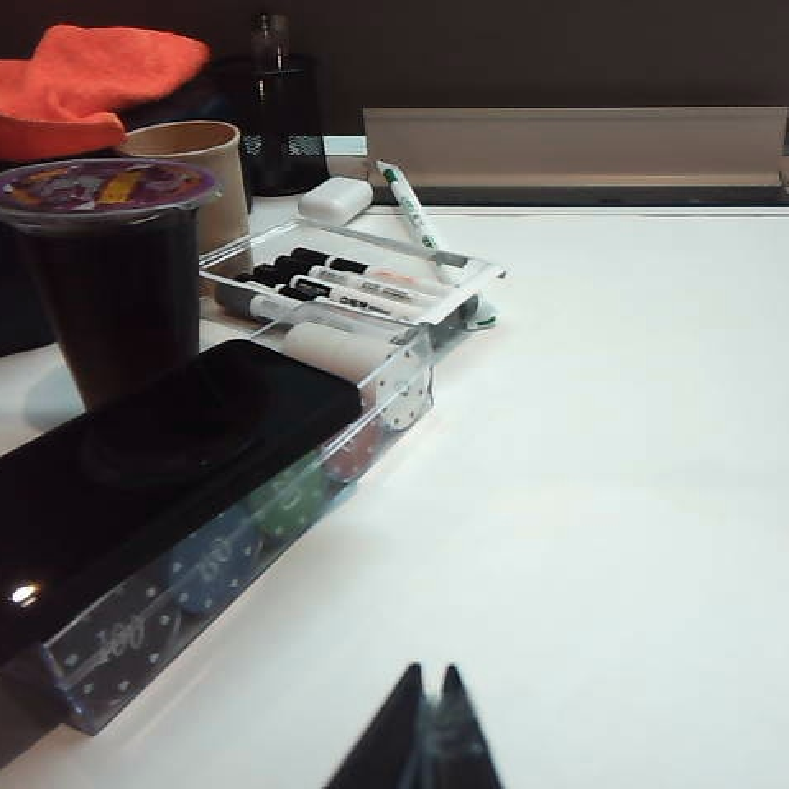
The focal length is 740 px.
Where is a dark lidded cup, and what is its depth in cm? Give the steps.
Pixel: (112, 280)
Endpoints: (43, 295), (217, 189)
Size in pixels = √((217 - 43)² + (295 - 189)²) = 204 px
True size ≈ 8.0 cm
Depth = focal length × true size / size in pixels = 740 × 8.0 / 204 = 29.0 cm
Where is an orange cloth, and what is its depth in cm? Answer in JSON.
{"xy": [96, 74], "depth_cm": 51.9}
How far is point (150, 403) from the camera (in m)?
0.280
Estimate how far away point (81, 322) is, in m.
0.302
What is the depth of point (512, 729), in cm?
22.9
